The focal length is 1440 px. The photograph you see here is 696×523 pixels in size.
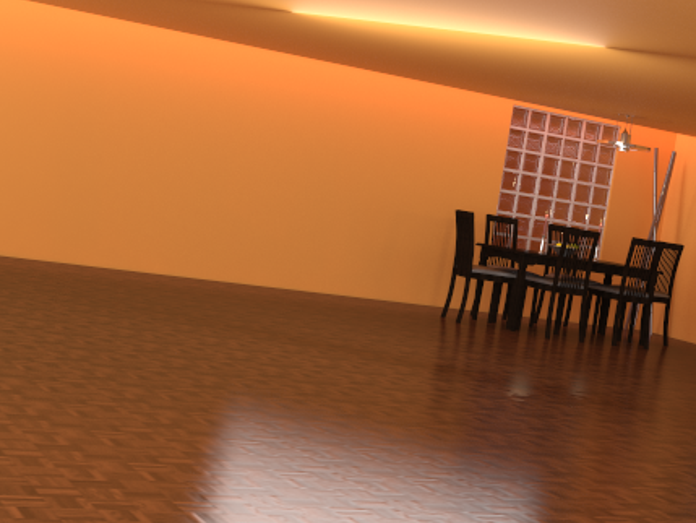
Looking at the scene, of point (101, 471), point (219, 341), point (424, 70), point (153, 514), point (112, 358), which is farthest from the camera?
point (424, 70)

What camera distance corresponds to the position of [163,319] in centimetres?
774

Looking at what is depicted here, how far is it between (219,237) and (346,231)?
1.01m

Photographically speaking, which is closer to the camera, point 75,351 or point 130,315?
point 75,351

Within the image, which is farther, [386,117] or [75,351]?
[386,117]

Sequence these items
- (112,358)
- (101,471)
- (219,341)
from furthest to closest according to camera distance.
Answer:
(219,341)
(112,358)
(101,471)

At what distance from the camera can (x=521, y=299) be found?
1044 cm

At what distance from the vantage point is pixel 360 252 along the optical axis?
11272mm

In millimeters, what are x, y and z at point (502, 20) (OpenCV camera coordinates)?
(714, -1120, 6622)

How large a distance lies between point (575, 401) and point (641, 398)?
0.68 meters

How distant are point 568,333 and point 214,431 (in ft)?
21.2

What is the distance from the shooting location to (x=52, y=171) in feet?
33.7

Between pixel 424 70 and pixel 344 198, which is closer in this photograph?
pixel 424 70

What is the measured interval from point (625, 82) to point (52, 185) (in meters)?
4.17

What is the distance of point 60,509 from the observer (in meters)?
3.44

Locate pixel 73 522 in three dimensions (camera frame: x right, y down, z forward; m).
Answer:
(-0.61, 0.58, 3.33)

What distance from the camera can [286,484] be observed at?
4.03 meters

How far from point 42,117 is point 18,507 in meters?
7.11

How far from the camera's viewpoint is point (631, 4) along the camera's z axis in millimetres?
5493

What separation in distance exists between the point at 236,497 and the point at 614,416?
9.95 feet

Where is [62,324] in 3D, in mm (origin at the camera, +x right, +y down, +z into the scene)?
(-1317, 287, 6909)

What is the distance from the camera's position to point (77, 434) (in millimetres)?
4339

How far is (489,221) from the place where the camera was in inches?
438
